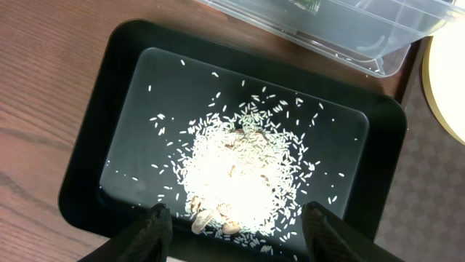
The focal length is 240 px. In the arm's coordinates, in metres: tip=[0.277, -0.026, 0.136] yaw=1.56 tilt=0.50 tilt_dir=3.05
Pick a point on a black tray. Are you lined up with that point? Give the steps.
Black tray: at (354, 137)
Going straight down, the gripper lands at: (227, 172)
Offset right in the picture ≈ 0.130 m
Offset up in the picture ≈ 0.034 m
Picture right, in the arm's axes = (cos(yaw), sin(yaw)) = (cos(1.56), sin(1.56)) = (0.011, 1.000)
Picture up, in the arm's axes = (-sin(yaw), cos(yaw)) = (-1.000, 0.011)
Move = offset right * picture right + offset up * picture up = 0.130 * (0.011, 1.000) + 0.034 * (-1.000, 0.011) = (-0.033, 0.130) m
Target = tip + move = (0.277, -0.026) + (-0.033, 0.130) = (0.244, 0.104) m
Distance to move = sqrt((-0.033)^2 + 0.130^2) = 0.134 m
Lined up (within 0.02 m)? 0.134 >= 0.02, so no
